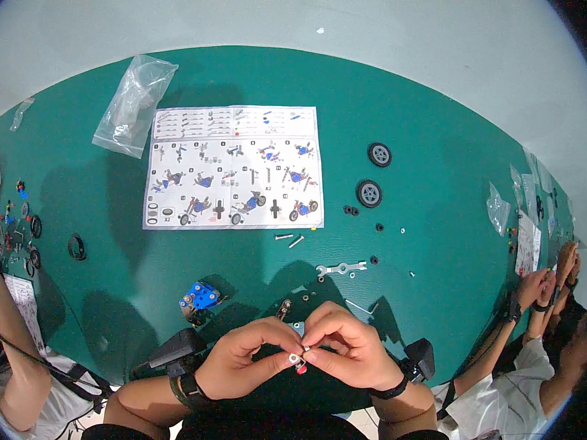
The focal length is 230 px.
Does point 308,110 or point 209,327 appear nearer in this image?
point 209,327

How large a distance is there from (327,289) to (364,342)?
0.099m

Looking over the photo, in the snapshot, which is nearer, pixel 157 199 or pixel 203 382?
pixel 203 382

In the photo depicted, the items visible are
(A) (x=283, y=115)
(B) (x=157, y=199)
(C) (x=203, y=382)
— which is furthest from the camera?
(A) (x=283, y=115)

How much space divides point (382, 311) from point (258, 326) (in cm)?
19.4

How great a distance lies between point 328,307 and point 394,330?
16.0 centimetres

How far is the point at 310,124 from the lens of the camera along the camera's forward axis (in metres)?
0.291

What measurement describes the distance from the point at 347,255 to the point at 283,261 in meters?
0.084

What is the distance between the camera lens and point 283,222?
273mm

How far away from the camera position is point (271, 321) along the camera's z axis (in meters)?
0.197

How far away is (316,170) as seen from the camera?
28.7 centimetres

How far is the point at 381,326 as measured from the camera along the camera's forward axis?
288 millimetres

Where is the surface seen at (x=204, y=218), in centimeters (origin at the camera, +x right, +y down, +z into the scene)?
(-10.6, -0.2, 25.7)

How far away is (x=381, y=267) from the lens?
292mm

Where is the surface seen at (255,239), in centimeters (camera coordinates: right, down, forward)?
(-4.5, 2.3, 26.7)

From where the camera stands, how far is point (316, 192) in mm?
284

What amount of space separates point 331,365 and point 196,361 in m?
0.136

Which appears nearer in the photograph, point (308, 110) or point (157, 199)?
point (157, 199)

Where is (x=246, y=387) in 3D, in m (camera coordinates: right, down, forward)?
(-0.040, 0.158, 0.167)

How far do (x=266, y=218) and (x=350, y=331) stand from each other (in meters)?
0.159

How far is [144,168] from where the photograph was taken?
0.247 metres

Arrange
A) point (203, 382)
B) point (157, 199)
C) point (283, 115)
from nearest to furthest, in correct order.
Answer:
point (203, 382), point (157, 199), point (283, 115)

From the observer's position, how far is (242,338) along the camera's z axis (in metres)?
0.179
